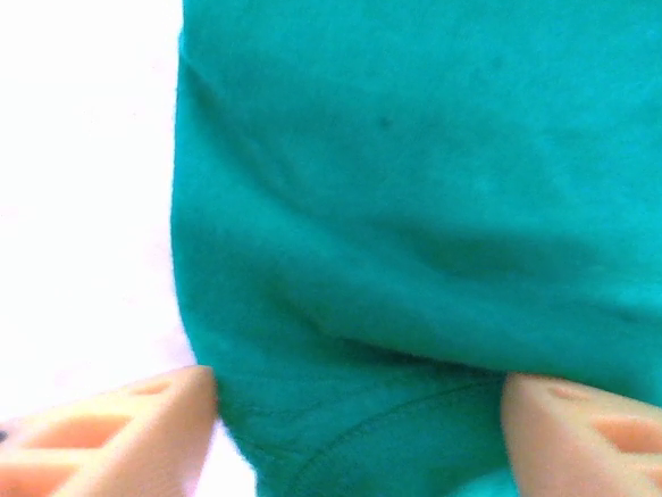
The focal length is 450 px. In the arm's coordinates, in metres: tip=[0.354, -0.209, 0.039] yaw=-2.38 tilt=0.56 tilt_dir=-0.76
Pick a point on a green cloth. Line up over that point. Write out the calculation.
Green cloth: at (450, 173)
Where the gripper would land: (360, 380)
Offset right in the picture ~ 0.020 m
Offset up in the picture ~ 0.047 m
Picture right, in the arm's axes = (cos(yaw), sin(yaw)) = (cos(-2.38), sin(-2.38)) = (-0.724, -0.690)
Picture up, in the arm's axes = (-sin(yaw), cos(yaw)) = (0.690, -0.724)
Move = offset right * picture right + offset up * picture up = 0.020 * (-0.724, -0.690) + 0.047 * (0.690, -0.724) = (0.018, -0.048) m
New position = tip + move = (0.354, -0.209) + (0.018, -0.048) = (0.372, -0.257) m
Distance to move = sqrt(0.018**2 + (-0.048)**2) = 0.051 m
Lined up before moving (within 0.02 m)? 0.051 >= 0.02, so no
